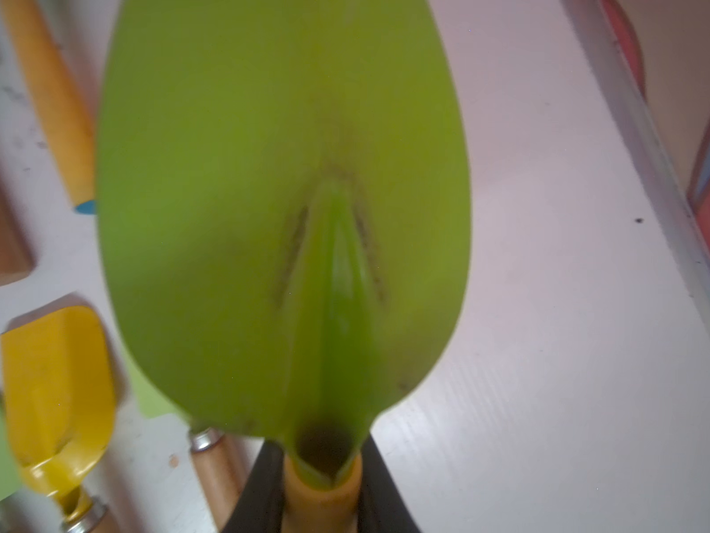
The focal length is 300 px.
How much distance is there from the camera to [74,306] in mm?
158

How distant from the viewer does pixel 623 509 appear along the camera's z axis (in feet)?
0.663

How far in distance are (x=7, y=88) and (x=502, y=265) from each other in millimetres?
313

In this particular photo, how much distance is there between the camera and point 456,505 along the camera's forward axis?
192 mm

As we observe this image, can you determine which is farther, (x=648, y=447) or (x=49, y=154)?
(x=648, y=447)

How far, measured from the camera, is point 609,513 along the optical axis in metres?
0.201

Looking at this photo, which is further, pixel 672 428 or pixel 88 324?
pixel 672 428

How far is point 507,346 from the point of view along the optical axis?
19.2 centimetres

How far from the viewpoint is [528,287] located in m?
0.192

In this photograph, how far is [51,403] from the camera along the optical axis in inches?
5.72

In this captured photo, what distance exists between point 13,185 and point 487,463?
1.079 ft

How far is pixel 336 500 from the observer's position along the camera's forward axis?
2.51 inches

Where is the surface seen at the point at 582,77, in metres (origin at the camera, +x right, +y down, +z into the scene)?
(0.131, -0.103, 0.193)

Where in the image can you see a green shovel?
(274, 208)

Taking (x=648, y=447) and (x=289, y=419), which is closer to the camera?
(x=289, y=419)

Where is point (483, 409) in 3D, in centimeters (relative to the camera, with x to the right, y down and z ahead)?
(7.6, 8.1, 19.2)

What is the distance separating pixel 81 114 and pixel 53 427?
0.160 meters

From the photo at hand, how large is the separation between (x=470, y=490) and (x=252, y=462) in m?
0.134
